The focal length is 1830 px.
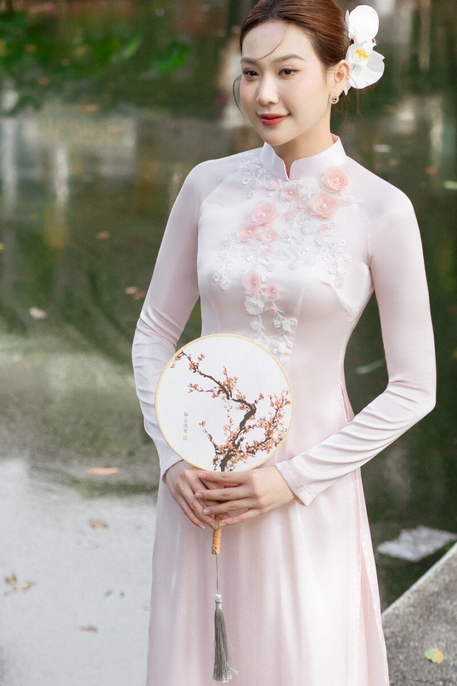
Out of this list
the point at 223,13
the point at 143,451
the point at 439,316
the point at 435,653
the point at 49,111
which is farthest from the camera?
the point at 223,13

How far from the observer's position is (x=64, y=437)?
7680 millimetres

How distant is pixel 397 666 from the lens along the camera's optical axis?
551 cm

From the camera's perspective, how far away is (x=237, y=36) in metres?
14.3

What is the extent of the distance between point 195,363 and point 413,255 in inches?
18.1

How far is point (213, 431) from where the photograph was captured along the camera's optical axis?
338 centimetres

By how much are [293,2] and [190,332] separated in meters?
5.31

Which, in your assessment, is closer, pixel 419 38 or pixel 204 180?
pixel 204 180

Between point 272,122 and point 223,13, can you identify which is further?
point 223,13

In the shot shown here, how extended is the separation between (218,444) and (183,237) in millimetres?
462

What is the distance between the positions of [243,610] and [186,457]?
357 millimetres

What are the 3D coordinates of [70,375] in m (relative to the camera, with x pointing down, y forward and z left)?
(0.15, 8.27, 0.71)

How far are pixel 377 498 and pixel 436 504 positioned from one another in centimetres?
24

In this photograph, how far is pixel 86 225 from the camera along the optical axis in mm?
10202

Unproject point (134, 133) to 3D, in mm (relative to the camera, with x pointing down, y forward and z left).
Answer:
(-1329, 11856, 600)

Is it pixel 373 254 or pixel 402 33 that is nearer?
pixel 373 254

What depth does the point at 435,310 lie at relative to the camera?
9.27m

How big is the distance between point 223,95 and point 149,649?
9360 mm

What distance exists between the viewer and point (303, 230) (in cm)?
343

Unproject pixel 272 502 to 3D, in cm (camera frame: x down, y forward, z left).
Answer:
(30, 342, -8)

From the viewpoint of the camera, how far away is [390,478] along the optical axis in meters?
7.45

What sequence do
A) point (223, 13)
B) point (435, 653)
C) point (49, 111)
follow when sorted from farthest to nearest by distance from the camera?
point (223, 13) → point (49, 111) → point (435, 653)

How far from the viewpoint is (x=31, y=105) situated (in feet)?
41.0
